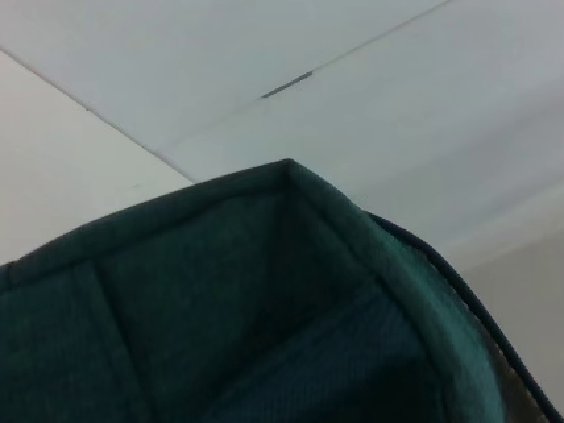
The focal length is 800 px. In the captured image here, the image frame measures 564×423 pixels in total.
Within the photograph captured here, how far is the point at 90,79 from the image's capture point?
0.510 meters

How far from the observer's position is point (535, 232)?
1.403 m

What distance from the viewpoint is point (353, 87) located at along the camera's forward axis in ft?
2.105

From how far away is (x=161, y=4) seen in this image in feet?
1.518

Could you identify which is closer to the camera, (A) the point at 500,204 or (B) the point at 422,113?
(B) the point at 422,113

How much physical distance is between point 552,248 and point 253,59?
3.586ft

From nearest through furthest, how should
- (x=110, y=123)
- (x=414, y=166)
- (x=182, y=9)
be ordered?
(x=182, y=9)
(x=110, y=123)
(x=414, y=166)

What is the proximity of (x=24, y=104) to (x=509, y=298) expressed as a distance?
1208 mm

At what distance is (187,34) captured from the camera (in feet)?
1.639

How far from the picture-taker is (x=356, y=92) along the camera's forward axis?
0.654 meters

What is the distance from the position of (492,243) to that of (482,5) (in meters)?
0.818

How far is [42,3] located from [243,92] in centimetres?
19.3

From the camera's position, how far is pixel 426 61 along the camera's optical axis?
0.643 m

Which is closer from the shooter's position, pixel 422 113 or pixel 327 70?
pixel 327 70

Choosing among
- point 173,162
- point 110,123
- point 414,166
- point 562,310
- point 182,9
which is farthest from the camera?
point 562,310

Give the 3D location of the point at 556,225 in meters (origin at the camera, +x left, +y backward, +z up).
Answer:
(-0.473, -1.414, -0.025)

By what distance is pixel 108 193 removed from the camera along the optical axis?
0.524 meters

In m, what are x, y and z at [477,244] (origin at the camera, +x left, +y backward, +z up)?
(-0.318, -1.326, -0.054)

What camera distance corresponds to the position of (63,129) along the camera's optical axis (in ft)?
1.631

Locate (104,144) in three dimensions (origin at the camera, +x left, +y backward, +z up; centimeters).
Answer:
(12.2, -54.9, 4.6)

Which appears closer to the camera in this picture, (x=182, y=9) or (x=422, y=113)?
(x=182, y=9)

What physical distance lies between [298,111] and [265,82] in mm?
68

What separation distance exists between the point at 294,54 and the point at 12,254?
264 mm
